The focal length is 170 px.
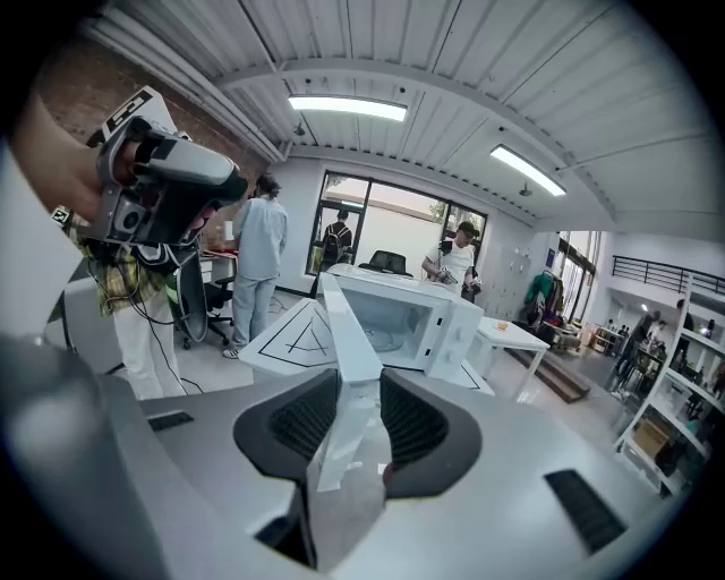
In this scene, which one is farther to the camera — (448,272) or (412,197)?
(412,197)

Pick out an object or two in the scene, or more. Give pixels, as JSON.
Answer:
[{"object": "door", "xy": [346, 329]}]

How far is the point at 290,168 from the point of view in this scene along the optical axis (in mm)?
2988

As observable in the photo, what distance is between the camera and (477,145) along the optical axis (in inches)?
66.49

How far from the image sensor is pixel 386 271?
1.53m

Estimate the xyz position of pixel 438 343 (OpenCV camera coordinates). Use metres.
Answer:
(0.234, 0.172, 0.479)

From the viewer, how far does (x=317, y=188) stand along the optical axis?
3.12 meters

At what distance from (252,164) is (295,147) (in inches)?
36.24

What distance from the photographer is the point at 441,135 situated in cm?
176.6

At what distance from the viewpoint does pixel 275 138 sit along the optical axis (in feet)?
8.18

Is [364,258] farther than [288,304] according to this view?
Yes

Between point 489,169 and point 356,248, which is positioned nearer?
point 489,169

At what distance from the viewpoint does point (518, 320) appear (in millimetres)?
3262

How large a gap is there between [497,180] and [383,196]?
2.22 metres

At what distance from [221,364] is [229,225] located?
1.84m

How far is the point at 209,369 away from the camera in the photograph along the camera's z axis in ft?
3.60

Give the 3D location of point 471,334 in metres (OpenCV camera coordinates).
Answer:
(0.331, 0.144, 0.453)

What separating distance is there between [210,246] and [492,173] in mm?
4702
